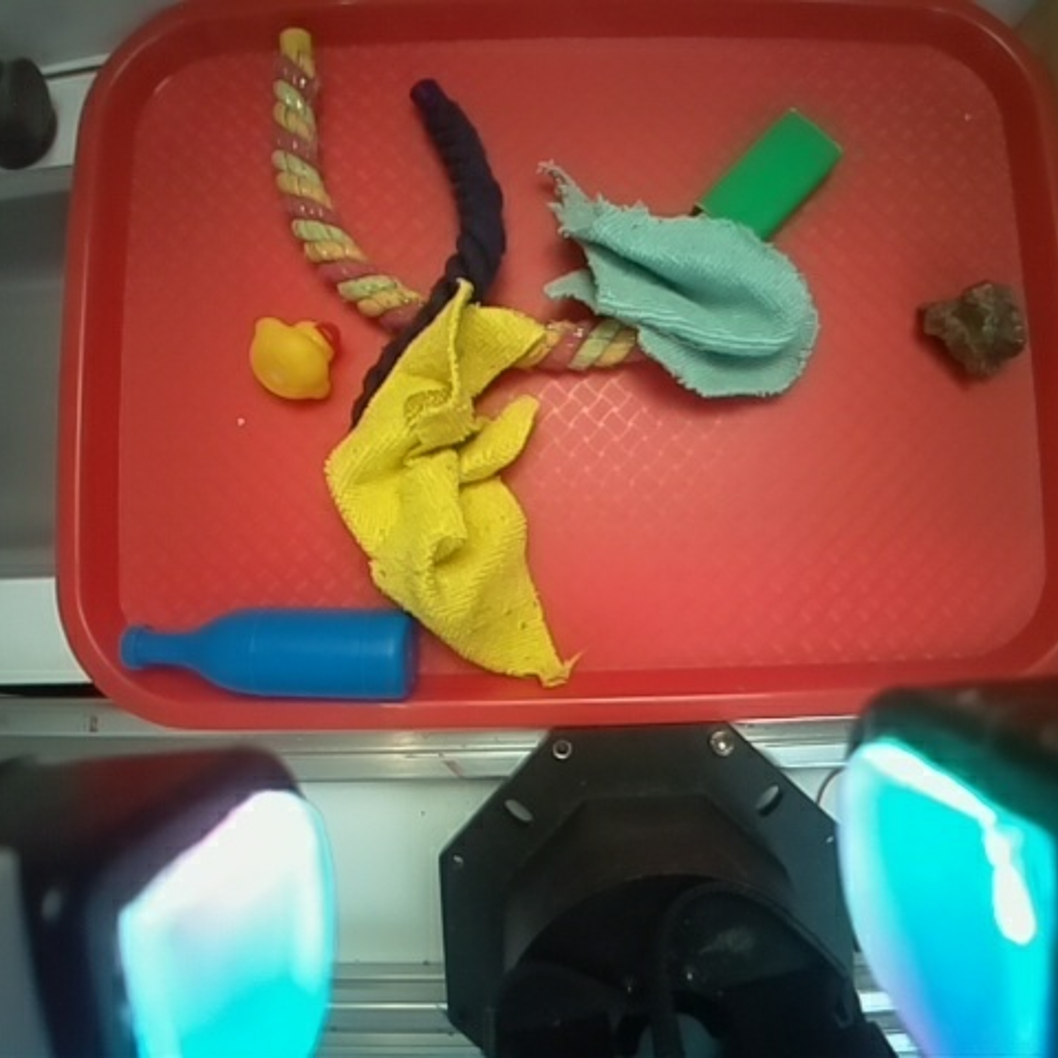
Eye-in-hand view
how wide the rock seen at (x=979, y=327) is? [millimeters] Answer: Something like 35 millimeters.
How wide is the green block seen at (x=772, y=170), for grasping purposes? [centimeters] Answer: It's about 3.0 centimeters across.
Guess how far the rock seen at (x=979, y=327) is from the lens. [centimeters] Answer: It's roughly 27.8 centimeters from the lens.
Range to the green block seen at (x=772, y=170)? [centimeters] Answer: Maybe 28.0 centimeters.
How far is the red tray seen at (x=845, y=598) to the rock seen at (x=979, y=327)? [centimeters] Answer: Looks like 11.9 centimeters.
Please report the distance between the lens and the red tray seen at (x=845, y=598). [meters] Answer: Close to 0.285 meters.
